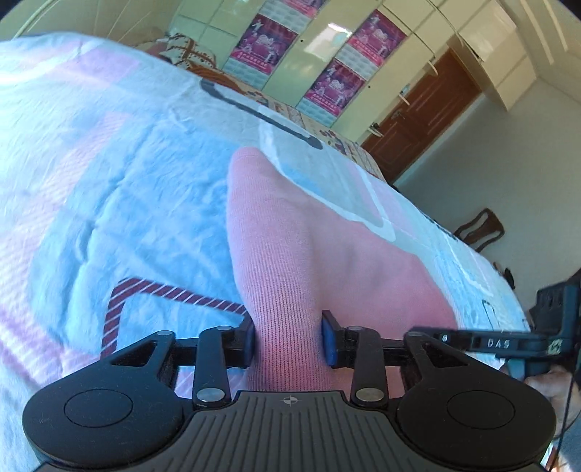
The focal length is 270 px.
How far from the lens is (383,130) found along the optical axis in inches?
116.37

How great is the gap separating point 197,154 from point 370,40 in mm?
2414

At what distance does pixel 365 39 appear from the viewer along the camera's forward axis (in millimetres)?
1737

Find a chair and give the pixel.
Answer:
(479,228)

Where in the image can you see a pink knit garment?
(291, 236)

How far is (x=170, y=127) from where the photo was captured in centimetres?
24.4

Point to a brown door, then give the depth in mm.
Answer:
(418,116), 2832 mm

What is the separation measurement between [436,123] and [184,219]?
3.75 metres

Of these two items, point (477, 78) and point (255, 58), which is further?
point (477, 78)

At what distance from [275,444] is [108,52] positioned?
1.589 ft

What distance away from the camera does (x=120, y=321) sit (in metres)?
0.12

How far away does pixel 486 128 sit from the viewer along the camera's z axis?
2.52 m

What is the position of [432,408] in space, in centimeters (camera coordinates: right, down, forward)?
(3.4, 3.8, 5.2)

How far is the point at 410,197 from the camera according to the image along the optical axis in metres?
3.45

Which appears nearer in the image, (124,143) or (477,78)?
(124,143)

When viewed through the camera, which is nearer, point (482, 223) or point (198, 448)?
point (198, 448)

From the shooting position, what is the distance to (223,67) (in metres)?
1.81

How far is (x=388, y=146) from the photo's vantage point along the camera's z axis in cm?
316.0

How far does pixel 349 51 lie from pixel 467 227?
2162mm

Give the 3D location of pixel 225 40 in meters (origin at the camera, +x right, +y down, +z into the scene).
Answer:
(-0.530, -1.686, 1.628)
